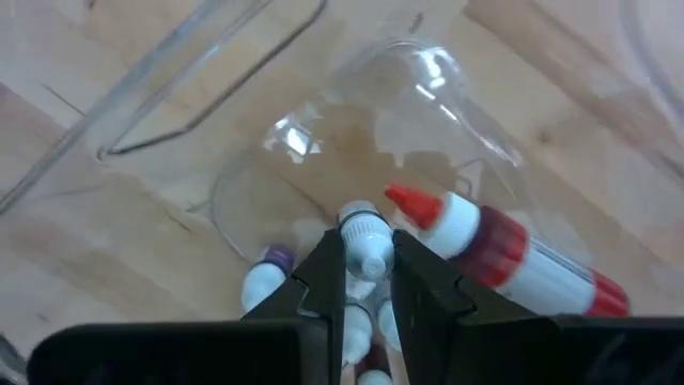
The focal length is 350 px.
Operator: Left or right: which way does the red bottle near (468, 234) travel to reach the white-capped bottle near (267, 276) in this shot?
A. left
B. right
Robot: A
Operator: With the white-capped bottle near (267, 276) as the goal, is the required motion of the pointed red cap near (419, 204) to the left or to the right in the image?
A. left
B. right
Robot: A
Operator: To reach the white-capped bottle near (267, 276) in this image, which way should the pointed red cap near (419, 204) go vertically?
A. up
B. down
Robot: B
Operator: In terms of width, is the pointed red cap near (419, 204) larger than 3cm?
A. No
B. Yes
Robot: A
